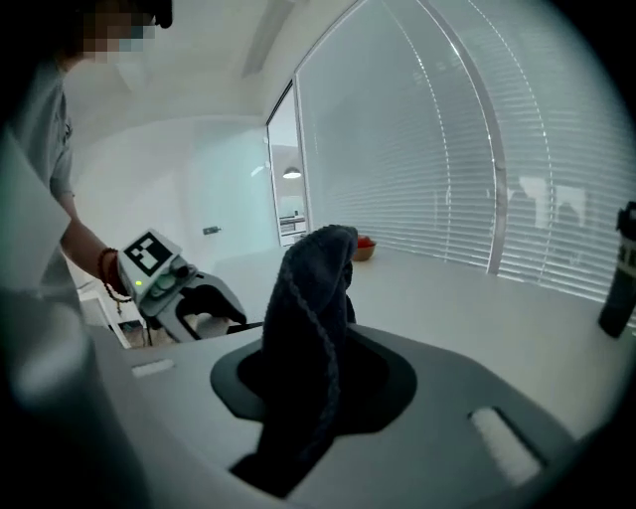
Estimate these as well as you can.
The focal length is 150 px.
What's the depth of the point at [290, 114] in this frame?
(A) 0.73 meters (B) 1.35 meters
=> (B)
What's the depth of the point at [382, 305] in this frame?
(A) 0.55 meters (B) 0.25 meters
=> (B)
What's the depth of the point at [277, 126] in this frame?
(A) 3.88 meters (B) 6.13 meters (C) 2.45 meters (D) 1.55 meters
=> (D)
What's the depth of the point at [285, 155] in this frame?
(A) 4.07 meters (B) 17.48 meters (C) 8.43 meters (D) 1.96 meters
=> (D)
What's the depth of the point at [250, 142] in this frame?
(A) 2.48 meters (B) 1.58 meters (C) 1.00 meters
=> (B)
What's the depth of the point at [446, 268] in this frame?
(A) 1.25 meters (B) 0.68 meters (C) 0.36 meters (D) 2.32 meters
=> (C)
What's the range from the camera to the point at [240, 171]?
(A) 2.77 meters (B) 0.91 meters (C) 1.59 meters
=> (C)
